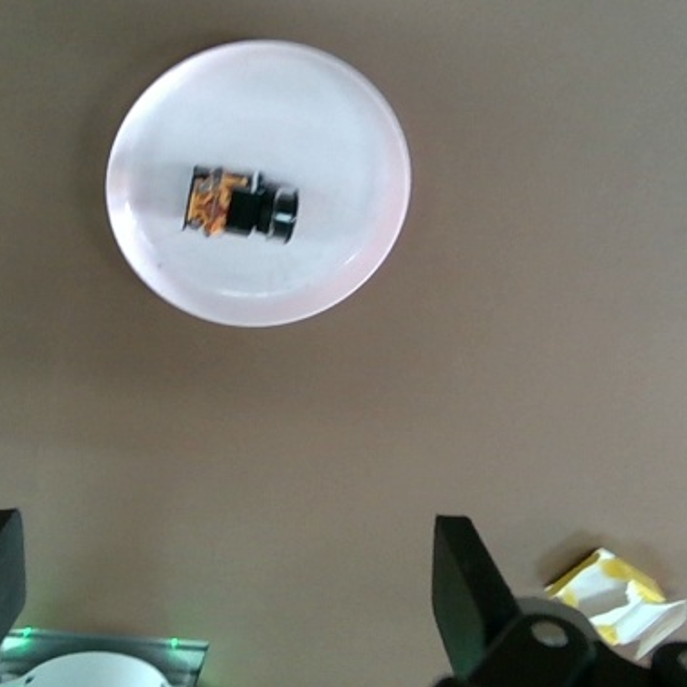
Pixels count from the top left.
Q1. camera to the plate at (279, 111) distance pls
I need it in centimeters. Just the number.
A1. 41.2

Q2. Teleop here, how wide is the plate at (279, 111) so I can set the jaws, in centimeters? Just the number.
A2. 18.4

